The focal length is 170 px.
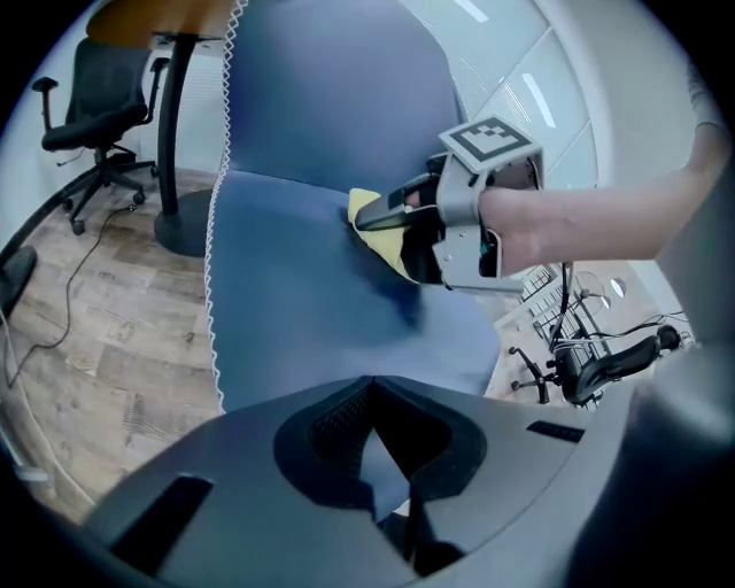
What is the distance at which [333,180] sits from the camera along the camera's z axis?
0.867 ft

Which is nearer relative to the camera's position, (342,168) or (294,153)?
(294,153)

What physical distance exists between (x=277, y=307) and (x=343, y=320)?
53 millimetres

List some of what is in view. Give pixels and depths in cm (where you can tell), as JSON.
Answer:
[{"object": "cloth", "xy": [387, 244], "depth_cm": 18.8}, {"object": "seat", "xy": [300, 276], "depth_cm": 14.4}, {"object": "table pedestal", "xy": [172, 151]}]

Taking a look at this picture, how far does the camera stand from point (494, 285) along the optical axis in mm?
103

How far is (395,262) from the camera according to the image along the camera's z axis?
0.190m

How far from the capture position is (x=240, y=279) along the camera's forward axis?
0.373 feet

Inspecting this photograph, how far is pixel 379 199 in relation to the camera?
168 mm

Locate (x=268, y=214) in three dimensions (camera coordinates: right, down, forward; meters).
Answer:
(-0.111, -0.088, 0.168)

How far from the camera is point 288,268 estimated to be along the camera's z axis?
0.468 ft

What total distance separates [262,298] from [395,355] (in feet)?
0.382

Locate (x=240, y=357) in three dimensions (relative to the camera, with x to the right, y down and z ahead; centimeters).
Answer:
(-7.6, 3.9, 8.6)

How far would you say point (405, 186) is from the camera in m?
0.145

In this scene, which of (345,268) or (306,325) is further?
(345,268)

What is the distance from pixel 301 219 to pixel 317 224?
2.0cm

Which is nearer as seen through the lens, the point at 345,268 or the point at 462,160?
the point at 462,160

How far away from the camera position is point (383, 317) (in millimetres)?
164

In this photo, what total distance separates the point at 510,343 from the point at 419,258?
173.3 cm
